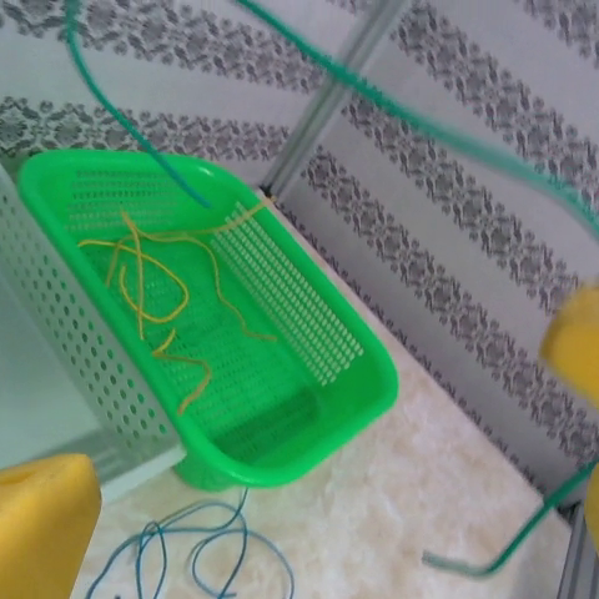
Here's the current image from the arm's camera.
tool tip to the white basket at (x=43, y=383) along axis (inches): 10.3
the white basket at (x=43, y=383) offset from gripper (L/R) (inches): left 9.7
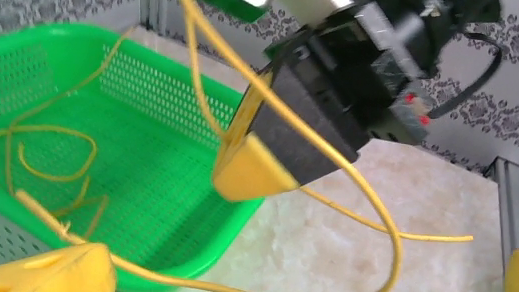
tool tip to the green basket at (x=165, y=220) along axis (inches): 10.8
the green basket at (x=165, y=220) offset from gripper (L/R) (inches): left 6.3
